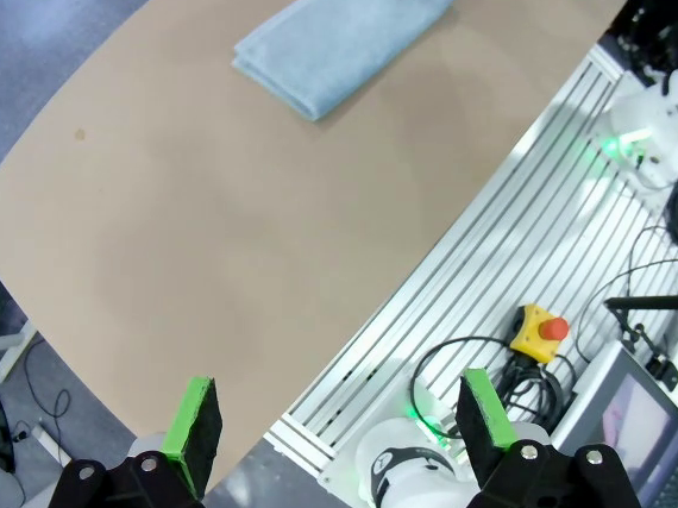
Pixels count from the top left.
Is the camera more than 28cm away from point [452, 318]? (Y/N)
Y
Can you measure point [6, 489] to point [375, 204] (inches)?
I get 79.3in.
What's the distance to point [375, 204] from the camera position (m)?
Maybe 0.573m.
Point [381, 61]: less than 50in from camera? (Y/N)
Y
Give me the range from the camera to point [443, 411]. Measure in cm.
Looks like 68.5cm.
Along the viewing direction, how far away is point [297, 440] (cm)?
Looks like 67.8cm.
